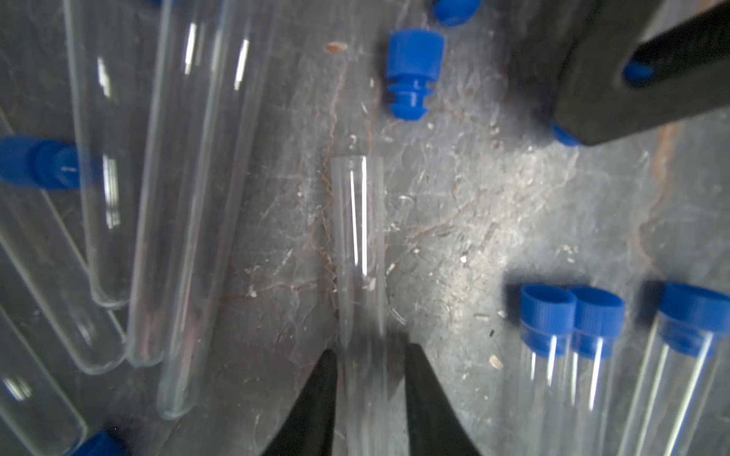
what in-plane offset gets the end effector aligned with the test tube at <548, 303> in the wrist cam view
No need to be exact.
Right 2 inches; up 1 inch
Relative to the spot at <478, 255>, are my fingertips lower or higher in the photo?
Lower
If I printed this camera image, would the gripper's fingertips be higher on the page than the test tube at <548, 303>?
No
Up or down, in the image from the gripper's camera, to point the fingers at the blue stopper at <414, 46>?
Up
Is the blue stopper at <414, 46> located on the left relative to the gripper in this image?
No
